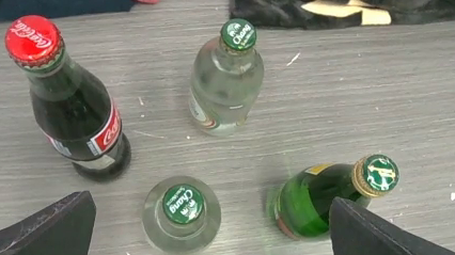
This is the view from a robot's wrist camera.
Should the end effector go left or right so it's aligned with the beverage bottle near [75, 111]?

Left.

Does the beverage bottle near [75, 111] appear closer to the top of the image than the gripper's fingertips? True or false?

True.

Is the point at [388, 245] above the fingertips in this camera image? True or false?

False.

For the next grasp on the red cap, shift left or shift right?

Left.

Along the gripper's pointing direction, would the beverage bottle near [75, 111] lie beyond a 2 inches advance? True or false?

True.

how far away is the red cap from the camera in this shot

~8.3 inches.

